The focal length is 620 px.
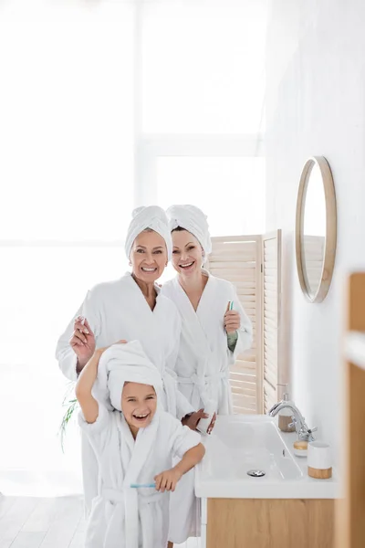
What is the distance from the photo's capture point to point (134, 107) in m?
3.83

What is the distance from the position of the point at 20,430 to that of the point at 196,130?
2175 millimetres

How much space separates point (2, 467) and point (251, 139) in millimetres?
2562

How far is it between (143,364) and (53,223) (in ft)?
6.63

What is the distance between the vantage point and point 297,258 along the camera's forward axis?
2391 mm

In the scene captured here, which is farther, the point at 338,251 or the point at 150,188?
the point at 150,188

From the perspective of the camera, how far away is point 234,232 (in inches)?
151

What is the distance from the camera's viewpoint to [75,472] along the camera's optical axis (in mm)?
3852

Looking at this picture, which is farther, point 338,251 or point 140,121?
point 140,121

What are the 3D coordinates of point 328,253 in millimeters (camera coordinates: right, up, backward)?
(448, 63, -1898)

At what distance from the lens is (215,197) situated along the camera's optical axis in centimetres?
383

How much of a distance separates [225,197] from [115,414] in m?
2.07

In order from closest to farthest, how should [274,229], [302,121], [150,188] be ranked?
[302,121] → [274,229] → [150,188]

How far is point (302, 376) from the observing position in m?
2.48

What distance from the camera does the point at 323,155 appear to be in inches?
81.1

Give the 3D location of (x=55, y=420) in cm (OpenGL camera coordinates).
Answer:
(-80, -92, -389)

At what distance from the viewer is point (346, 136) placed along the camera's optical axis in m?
1.77

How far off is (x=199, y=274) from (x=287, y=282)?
416 mm

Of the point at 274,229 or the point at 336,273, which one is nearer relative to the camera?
the point at 336,273

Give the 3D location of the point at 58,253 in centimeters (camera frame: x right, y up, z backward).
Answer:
(-76, 13, -383)

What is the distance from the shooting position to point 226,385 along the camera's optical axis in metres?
2.62

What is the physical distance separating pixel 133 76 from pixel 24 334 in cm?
174

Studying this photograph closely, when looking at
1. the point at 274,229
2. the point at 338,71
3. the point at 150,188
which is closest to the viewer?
the point at 338,71
